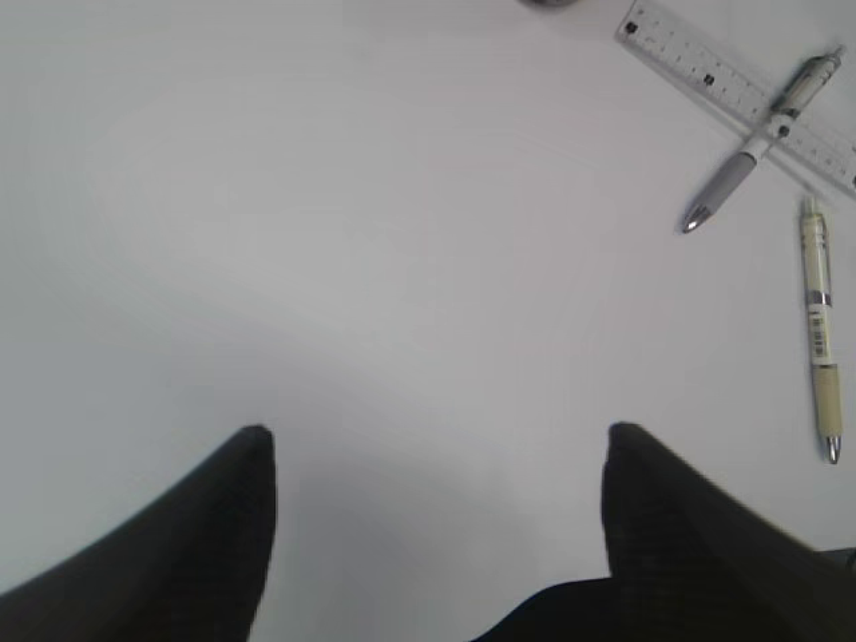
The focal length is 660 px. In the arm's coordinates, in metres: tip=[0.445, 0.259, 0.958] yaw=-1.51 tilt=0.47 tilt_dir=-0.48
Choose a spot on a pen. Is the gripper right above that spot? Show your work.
Pen: pixel (816, 237)
Spot straight below the gripper: (333, 379)
Offset right in the image ≈ 0.254 m
Offset up in the image ≈ 0.074 m
Image right, in the arm's axes = (cos(yaw), sin(yaw)) = (cos(-1.51), sin(-1.51)) = (0.061, -0.998)
Image up, in the arm's axes = (-sin(yaw), cos(yaw)) = (0.998, 0.061)
Move = offset right × image right + offset up × image up = 0.254 × (0.061, -0.998) + 0.074 × (0.998, 0.061) = (0.089, -0.249) m
Target = tip + move = (0.445, 0.259) + (0.089, -0.249) = (0.534, 0.010) m
Length of the move = √(0.089² + (-0.249)²) = 0.264 m
Lined up (within 0.02 m)? 0.264 ≥ 0.02, so no
